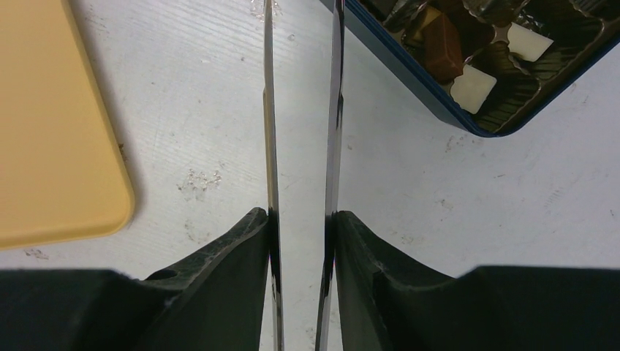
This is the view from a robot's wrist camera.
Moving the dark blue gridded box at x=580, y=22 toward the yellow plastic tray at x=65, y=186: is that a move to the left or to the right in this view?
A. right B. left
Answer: B. left
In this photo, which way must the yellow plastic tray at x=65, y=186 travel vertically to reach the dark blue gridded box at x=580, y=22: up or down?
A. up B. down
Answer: A. up
